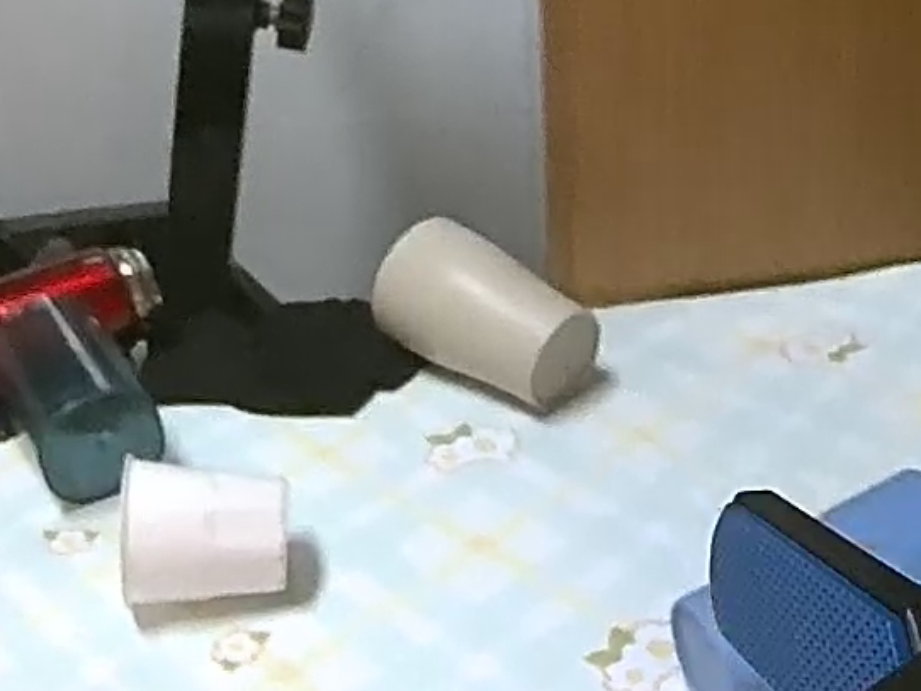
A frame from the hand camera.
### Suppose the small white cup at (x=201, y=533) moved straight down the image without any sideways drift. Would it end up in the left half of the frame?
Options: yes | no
yes

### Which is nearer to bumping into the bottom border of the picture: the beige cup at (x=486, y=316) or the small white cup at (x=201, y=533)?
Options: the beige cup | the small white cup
the small white cup

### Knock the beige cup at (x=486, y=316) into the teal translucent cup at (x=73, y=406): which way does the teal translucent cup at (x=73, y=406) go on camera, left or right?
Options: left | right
left

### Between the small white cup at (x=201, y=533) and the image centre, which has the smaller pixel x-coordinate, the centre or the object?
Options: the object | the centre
the object

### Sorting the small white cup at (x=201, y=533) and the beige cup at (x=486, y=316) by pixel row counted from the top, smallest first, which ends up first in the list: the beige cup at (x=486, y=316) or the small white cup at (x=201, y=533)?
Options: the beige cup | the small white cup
the beige cup

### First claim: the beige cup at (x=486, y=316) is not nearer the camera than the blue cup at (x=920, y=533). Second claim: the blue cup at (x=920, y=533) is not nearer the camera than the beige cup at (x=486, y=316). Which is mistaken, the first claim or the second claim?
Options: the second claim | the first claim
the second claim

